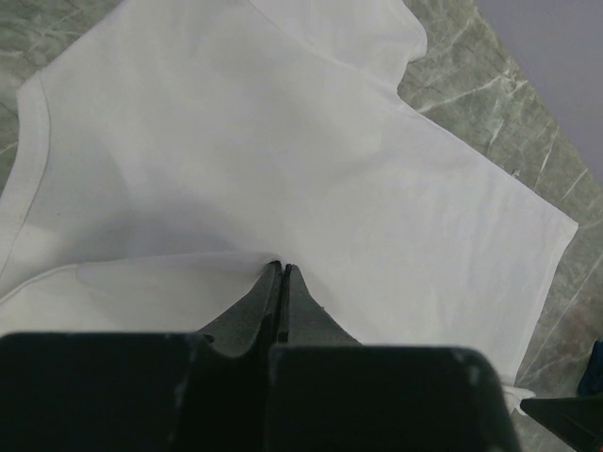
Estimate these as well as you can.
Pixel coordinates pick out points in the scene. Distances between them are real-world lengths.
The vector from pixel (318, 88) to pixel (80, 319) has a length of ten inches.
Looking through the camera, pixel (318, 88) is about twelve inches away.
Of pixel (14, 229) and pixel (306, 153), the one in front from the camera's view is pixel (14, 229).
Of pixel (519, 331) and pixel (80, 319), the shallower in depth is pixel (80, 319).
